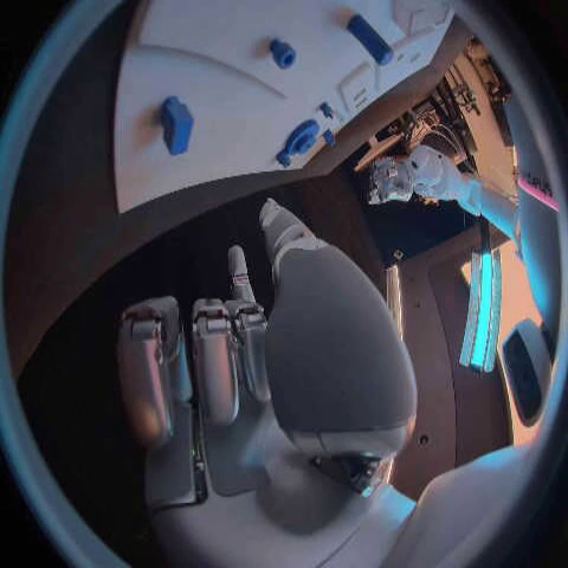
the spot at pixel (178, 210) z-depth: 16.5 centimetres
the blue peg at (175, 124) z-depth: 5.7 centimetres
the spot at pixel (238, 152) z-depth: 15.8 centimetres
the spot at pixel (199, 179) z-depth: 14.9 centimetres
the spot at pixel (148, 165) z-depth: 8.3 centimetres
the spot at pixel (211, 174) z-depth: 15.8 centimetres
